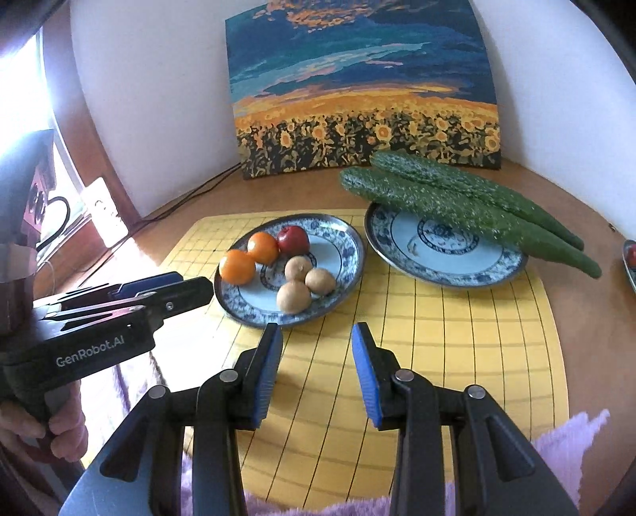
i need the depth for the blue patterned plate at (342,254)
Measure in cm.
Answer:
About 23.3 cm
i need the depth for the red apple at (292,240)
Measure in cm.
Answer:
About 22.7 cm
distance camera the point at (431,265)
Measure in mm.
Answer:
About 200 mm
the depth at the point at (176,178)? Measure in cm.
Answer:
About 47.5 cm
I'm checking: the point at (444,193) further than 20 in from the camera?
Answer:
No
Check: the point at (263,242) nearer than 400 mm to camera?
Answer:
Yes
